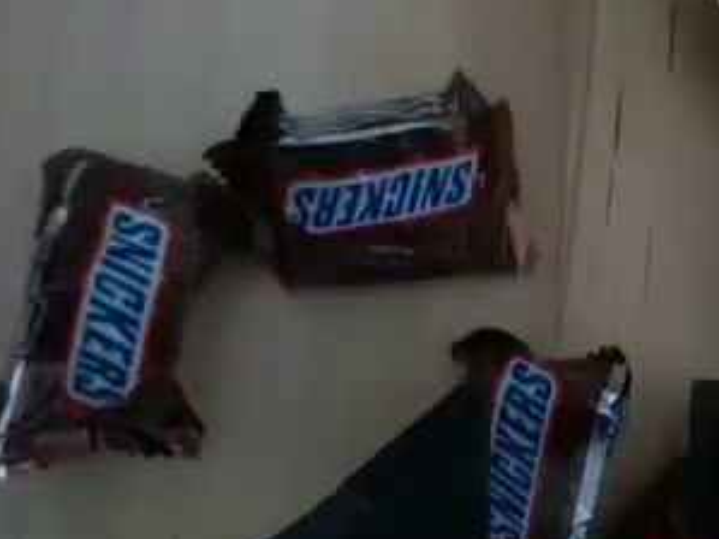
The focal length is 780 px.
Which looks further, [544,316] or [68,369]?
[544,316]

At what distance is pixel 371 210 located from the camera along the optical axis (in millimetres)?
123

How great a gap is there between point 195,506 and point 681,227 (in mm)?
100

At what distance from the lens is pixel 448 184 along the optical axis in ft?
0.404

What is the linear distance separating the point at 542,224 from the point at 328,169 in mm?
43

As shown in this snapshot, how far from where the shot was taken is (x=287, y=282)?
0.131m

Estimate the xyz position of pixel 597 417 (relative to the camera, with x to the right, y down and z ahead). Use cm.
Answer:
(3.6, 2.3, 11.4)

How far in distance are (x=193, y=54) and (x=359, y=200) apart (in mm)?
43

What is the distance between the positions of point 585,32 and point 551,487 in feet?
0.278

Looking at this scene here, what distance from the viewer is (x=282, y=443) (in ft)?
0.444

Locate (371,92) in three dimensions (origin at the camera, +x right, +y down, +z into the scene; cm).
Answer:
(0.3, -3.2, 14.2)

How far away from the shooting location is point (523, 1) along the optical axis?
14.5 cm

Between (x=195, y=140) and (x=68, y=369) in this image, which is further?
(x=195, y=140)

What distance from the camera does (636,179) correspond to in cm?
14.2

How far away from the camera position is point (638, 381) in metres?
0.138

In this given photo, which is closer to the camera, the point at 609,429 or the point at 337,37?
the point at 609,429

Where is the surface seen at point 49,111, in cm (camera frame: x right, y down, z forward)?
(-5.0, -2.6, 14.0)

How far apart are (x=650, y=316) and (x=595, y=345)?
0.012m

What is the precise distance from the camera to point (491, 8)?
0.145m

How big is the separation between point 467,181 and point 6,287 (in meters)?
0.076

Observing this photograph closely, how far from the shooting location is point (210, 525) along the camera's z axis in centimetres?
13.4
